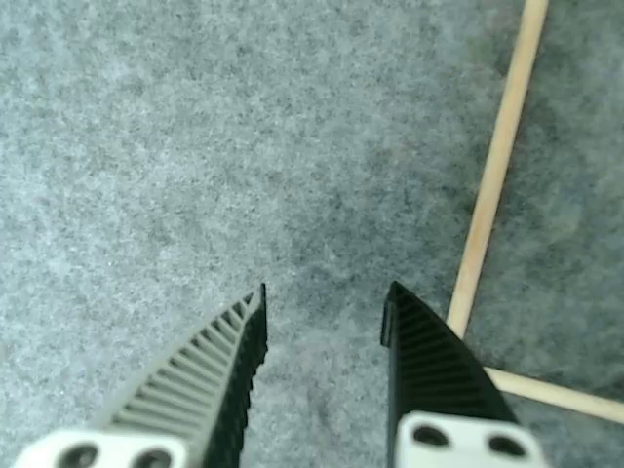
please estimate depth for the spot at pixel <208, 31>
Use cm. approx. 12 cm
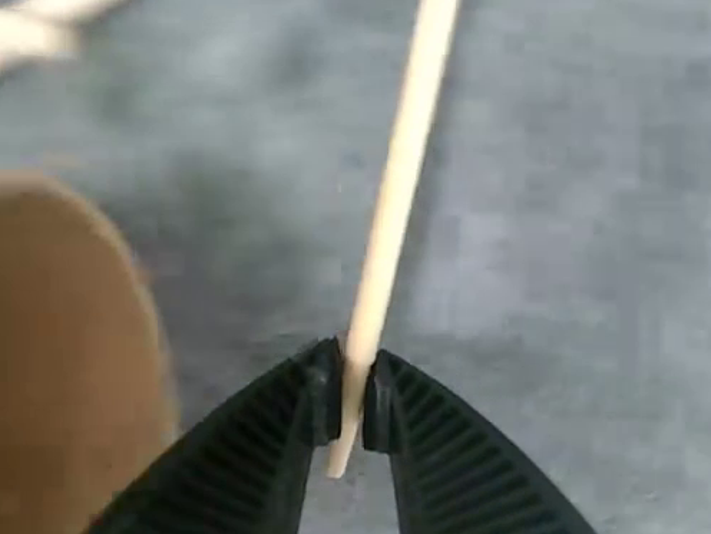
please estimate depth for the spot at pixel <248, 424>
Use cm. approx. 10 cm
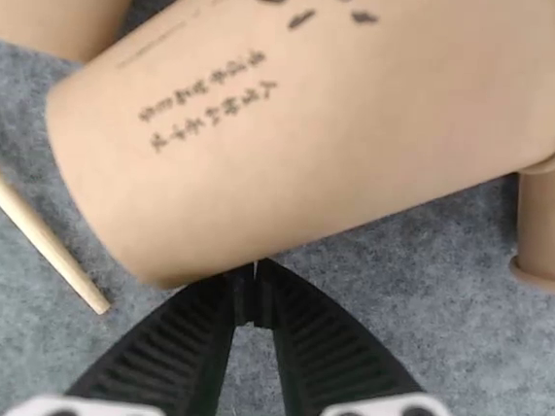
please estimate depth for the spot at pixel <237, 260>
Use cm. approx. 10 cm
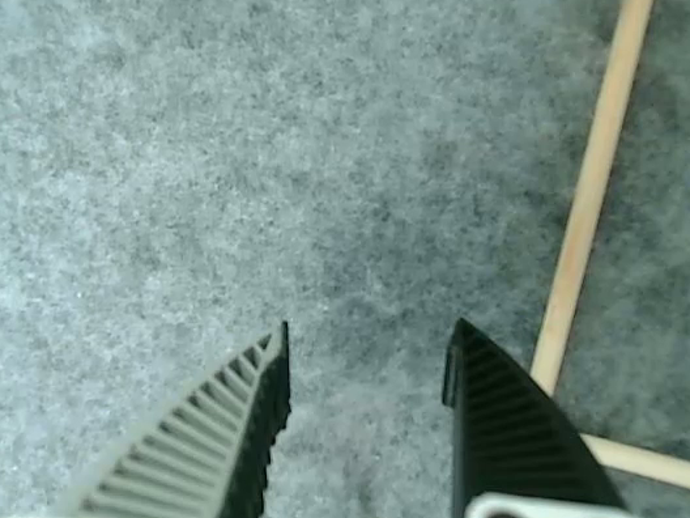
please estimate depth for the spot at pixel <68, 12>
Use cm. approx. 12 cm
